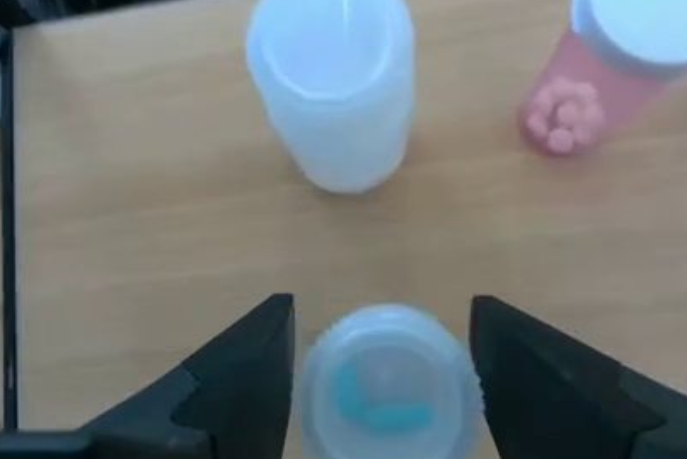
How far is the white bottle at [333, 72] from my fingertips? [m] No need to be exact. Roughly 0.05 metres.
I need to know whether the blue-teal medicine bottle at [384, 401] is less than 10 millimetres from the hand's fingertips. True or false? False
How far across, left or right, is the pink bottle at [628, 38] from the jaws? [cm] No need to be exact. For the pink bottle at [628, 38]: 4 centimetres right.
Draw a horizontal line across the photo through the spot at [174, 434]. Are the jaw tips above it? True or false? True.
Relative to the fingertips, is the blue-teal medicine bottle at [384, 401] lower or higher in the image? In the image, the blue-teal medicine bottle at [384, 401] appears lower than the fingertips.
